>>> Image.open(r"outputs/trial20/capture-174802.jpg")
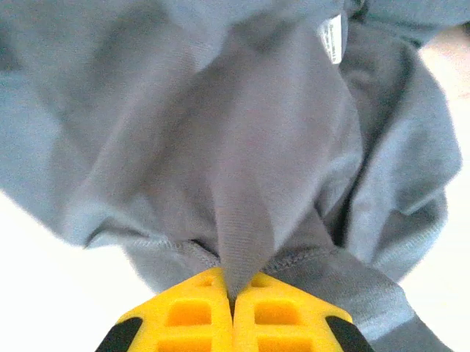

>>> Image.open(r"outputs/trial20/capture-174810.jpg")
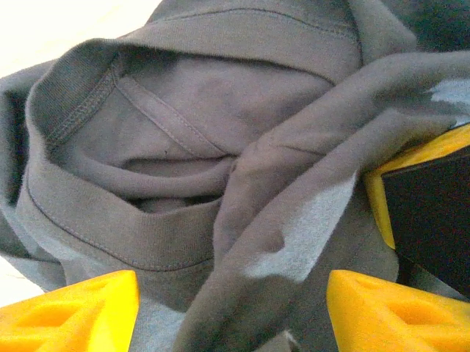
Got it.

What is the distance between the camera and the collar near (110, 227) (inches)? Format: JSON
{"estimate_in": 4.5}
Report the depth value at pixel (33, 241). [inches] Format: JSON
{"estimate_in": 5.4}
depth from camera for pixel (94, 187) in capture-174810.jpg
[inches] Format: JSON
{"estimate_in": 4.5}
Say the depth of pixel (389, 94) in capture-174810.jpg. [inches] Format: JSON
{"estimate_in": 4.8}
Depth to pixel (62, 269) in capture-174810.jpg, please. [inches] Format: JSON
{"estimate_in": 5.5}
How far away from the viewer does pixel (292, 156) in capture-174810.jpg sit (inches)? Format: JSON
{"estimate_in": 4.5}
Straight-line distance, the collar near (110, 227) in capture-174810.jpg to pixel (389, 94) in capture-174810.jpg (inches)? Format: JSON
{"estimate_in": 5.0}
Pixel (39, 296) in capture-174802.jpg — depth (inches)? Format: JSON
{"estimate_in": 7.6}
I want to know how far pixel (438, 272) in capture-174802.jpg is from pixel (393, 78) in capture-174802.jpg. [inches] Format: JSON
{"estimate_in": 4.9}
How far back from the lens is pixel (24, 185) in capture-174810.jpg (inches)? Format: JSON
{"estimate_in": 4.8}
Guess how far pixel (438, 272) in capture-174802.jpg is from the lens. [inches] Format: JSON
{"estimate_in": 7.1}
